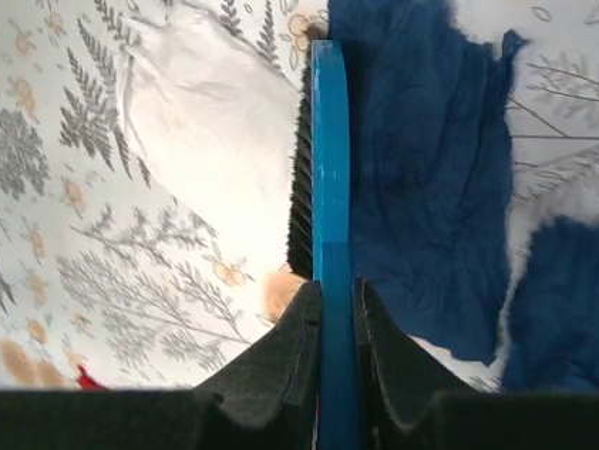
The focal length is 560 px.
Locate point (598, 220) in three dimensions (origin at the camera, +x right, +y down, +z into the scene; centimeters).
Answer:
(9.6, -0.2, 17.1)

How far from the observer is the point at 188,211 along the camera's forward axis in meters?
0.275

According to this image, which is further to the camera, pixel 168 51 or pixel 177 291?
pixel 177 291

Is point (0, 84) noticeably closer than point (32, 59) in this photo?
No

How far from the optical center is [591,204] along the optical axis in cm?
17.1

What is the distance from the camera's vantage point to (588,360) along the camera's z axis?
0.605 ft

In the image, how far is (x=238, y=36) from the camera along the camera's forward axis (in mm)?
222

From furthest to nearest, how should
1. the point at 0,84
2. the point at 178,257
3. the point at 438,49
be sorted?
the point at 0,84
the point at 178,257
the point at 438,49

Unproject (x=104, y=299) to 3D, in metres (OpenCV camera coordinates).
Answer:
(-0.116, 0.045, 0.343)

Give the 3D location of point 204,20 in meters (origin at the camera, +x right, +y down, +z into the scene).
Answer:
(-0.038, -0.083, 0.229)

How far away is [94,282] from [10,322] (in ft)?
0.408

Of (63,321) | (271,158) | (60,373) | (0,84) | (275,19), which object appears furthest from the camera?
(60,373)

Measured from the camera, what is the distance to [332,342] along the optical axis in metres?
0.113

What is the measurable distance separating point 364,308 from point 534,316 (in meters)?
0.095

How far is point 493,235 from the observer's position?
0.626 feet

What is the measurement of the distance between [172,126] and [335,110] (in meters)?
0.133

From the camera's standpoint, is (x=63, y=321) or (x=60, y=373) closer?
(x=63, y=321)

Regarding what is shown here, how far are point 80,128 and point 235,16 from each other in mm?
121

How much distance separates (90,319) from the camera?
0.360 metres

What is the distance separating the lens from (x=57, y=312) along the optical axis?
378 millimetres

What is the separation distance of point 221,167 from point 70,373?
0.232 metres

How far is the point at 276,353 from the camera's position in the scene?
0.097m

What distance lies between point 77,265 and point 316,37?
0.219 m
